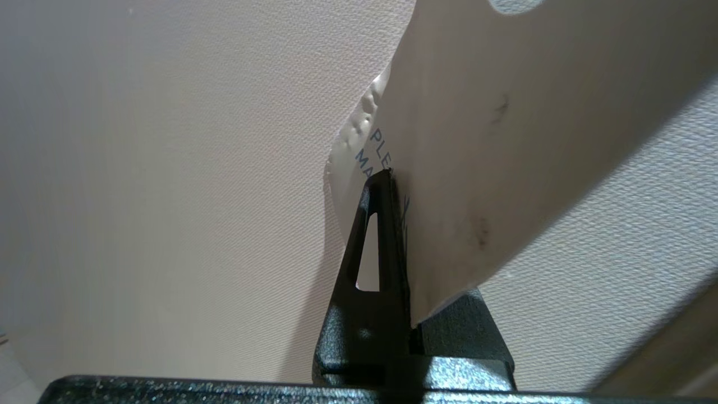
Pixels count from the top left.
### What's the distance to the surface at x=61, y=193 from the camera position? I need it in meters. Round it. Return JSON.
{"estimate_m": 0.30}

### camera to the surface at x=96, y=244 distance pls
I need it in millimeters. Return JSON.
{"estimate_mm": 299}

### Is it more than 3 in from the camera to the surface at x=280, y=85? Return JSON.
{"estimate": true}

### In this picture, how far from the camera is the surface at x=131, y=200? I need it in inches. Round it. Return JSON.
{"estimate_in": 9}

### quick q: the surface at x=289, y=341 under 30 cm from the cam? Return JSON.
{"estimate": true}

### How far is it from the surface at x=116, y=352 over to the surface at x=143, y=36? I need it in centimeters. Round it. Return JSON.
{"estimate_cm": 34}

